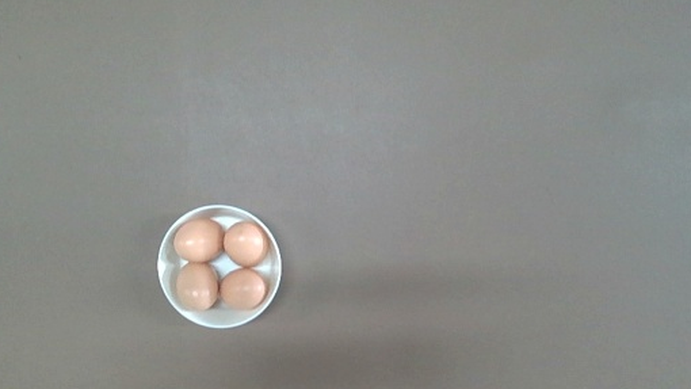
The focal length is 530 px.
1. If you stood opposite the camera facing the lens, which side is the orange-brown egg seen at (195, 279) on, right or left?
right
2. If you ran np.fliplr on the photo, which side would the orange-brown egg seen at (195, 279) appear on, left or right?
right
